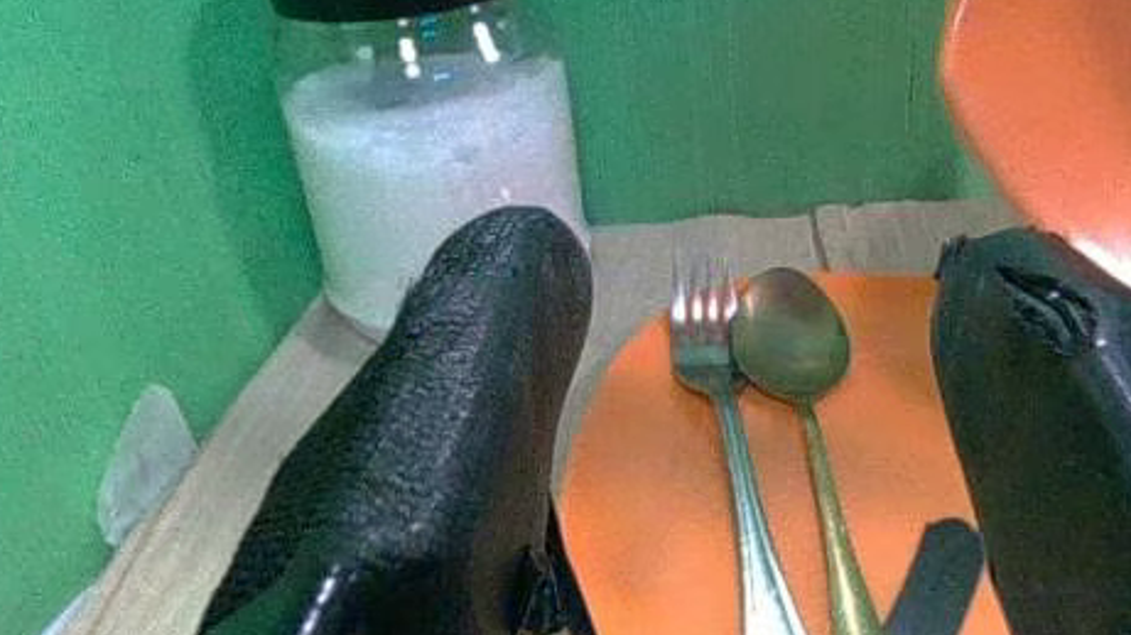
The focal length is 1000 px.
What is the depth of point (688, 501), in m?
0.29
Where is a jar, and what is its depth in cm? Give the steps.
Position in the image: (415, 94)
Opposite edges: (287, 136), (565, 71)
Size in pixels = sqrt((565 - 287)^2 + (136 - 71)^2) = 285 px
Actual size: about 10.6 cm
Depth = focal length * actual size / size in pixels = 1000 * 10.6 / 285 = 37.2 cm
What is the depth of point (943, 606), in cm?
25.1
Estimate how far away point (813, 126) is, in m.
0.45
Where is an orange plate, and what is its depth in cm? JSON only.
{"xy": [673, 535], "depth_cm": 27.7}
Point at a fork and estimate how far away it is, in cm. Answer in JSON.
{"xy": [764, 592], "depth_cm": 25.6}
